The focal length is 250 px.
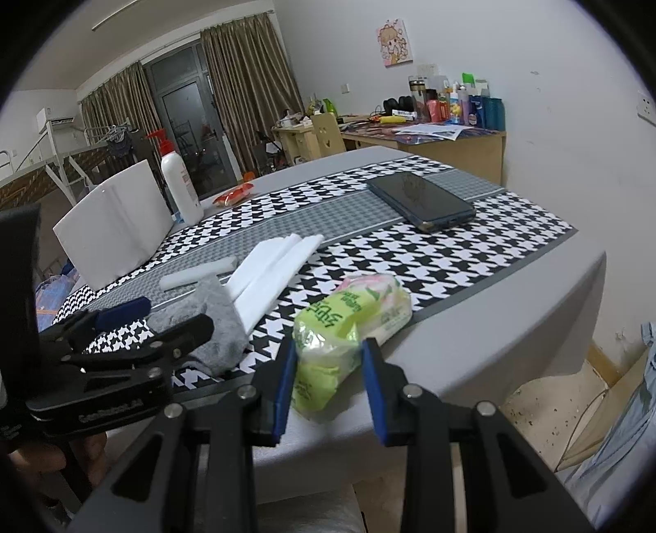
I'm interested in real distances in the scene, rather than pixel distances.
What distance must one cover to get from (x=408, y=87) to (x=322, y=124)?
0.633 meters

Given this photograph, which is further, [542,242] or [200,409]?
[542,242]

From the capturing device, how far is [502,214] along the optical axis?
0.236 meters

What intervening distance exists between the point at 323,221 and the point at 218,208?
0.264m

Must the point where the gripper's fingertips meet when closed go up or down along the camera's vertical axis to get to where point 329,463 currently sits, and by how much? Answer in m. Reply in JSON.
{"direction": "down", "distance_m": 0.069}

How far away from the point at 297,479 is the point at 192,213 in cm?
43.7

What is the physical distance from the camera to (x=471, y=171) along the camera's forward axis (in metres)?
0.766

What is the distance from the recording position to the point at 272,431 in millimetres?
64

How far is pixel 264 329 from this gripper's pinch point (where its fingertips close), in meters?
0.071

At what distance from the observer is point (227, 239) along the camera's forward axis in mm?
324

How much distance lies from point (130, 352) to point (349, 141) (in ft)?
3.724

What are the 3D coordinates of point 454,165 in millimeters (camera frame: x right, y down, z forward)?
(432, -390, 718)

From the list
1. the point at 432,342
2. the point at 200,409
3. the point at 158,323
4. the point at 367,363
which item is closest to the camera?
the point at 200,409

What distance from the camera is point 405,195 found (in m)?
0.281

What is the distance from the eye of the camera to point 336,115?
2.183 meters

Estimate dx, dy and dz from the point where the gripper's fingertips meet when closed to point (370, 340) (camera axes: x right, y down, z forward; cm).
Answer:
(1.9, -0.8, -1.5)

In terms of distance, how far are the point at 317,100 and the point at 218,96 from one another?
60.06 inches

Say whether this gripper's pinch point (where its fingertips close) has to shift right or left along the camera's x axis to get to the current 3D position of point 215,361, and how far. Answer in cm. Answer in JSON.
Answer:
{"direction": "left", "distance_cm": 7.9}

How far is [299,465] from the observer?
111 mm

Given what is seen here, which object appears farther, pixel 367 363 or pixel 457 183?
pixel 457 183

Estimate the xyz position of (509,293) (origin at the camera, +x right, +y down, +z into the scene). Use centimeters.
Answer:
(13.6, 1.1, 15.4)

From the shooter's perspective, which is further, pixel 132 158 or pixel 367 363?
pixel 132 158

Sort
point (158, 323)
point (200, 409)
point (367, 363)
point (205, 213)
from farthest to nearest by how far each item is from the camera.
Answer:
point (205, 213), point (158, 323), point (367, 363), point (200, 409)

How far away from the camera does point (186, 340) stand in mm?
122

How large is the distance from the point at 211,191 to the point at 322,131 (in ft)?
10.404

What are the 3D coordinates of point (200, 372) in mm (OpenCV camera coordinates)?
(-94, 69, 159)

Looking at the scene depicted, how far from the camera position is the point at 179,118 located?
2723 mm
